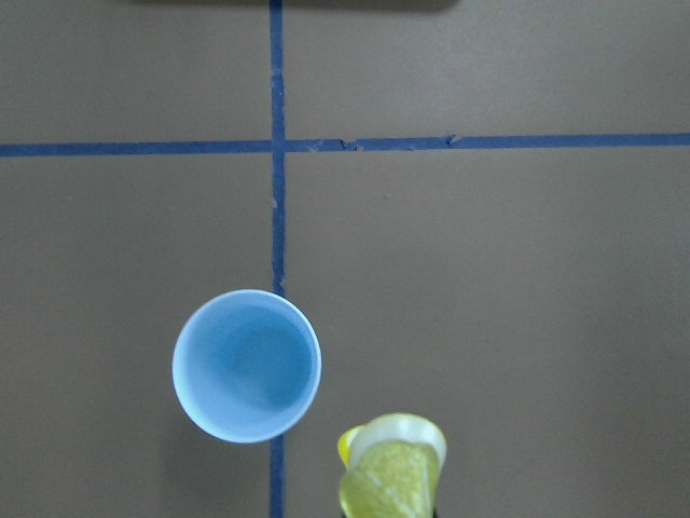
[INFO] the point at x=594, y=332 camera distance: 34.8 cm
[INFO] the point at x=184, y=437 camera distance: 32.9 cm
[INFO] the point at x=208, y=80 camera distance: 38.0 cm
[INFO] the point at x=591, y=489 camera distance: 32.7 cm
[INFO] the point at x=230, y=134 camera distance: 37.1 cm
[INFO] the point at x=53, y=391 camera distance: 33.3 cm
